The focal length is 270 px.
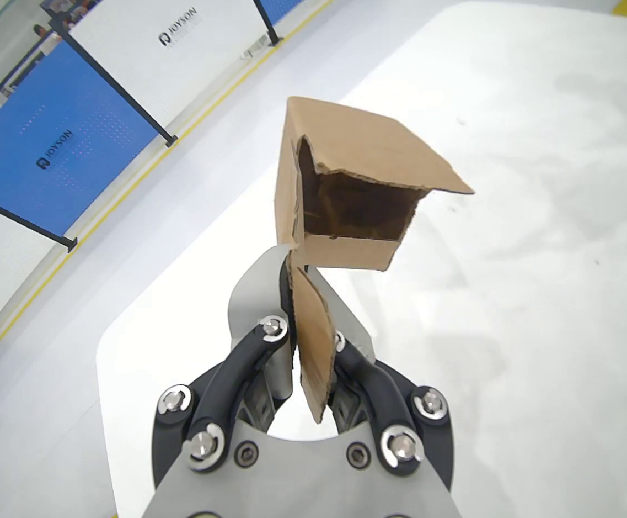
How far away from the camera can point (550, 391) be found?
0.682 ft

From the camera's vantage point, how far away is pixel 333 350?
0.079m

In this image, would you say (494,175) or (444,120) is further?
(444,120)

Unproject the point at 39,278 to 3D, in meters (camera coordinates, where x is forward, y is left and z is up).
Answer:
(2.264, 2.619, -0.179)

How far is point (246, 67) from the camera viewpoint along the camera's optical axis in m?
2.450

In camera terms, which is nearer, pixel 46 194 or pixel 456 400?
pixel 456 400

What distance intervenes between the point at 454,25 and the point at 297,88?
1.708m

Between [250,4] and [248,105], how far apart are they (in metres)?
0.940

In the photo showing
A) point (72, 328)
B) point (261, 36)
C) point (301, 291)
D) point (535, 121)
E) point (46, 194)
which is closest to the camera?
point (301, 291)

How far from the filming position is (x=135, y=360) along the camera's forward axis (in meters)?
0.409

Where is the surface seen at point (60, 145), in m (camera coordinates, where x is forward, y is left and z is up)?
(1.935, 2.020, 0.916)

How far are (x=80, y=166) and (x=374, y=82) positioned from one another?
8.775 feet

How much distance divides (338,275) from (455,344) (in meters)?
0.148

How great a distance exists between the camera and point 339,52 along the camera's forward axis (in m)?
1.932

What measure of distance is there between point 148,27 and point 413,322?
9.130 ft

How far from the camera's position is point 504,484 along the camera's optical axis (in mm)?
191

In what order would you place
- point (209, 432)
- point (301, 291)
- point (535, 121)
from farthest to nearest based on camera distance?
1. point (535, 121)
2. point (301, 291)
3. point (209, 432)

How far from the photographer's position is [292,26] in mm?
2461

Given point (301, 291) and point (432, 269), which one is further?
point (432, 269)

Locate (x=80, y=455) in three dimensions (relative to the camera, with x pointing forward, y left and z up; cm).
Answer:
(116.9, 120.0, -100.7)

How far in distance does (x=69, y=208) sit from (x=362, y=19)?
9.609 feet

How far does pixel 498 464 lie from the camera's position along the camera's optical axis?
0.198 metres

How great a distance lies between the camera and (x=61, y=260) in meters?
2.267
